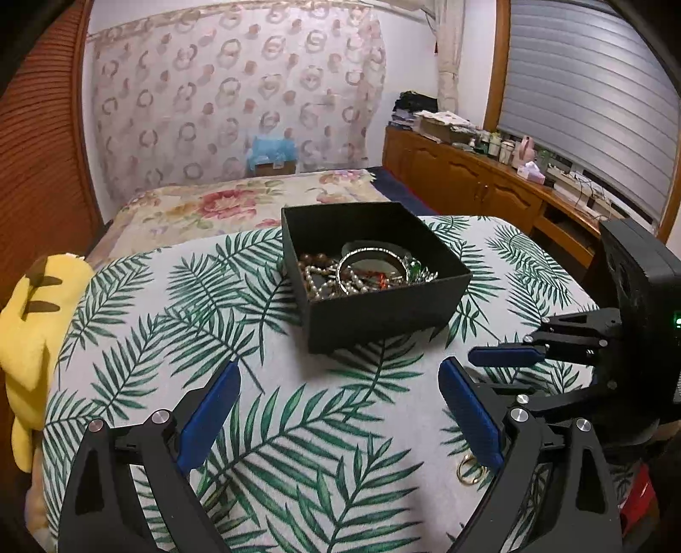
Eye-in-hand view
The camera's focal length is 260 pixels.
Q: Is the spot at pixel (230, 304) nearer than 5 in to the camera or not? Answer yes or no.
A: no
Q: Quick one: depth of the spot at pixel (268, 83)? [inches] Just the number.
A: 55.6
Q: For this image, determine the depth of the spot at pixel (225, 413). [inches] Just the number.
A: 3.6
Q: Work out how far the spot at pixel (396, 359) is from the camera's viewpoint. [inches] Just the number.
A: 7.4
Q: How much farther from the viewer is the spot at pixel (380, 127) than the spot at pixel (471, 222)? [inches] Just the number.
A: 61.3
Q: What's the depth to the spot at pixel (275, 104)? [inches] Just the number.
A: 60.9
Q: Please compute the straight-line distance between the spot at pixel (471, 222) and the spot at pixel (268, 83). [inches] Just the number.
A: 73.9
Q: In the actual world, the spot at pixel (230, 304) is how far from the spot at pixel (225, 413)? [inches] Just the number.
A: 5.4
